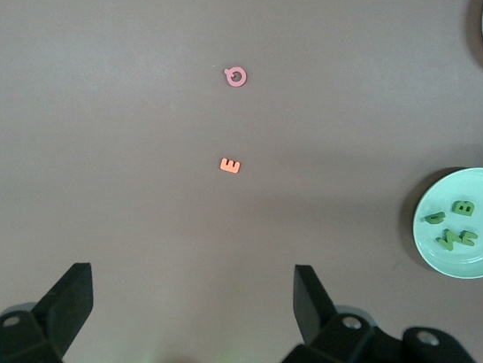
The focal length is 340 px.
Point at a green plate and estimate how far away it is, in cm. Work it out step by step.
Position in the image: (471, 185)
Edge pixels: (453, 173), (453, 276)
Span in the image = 276 − 173 = 103 px
Real span ≈ 18.5 cm
Depth = focal length × real span ÷ span in the image = 340 × 18.5 ÷ 103 = 61.1 cm
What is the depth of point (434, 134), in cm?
58.7
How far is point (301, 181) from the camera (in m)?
0.610
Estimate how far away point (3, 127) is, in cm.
61.8
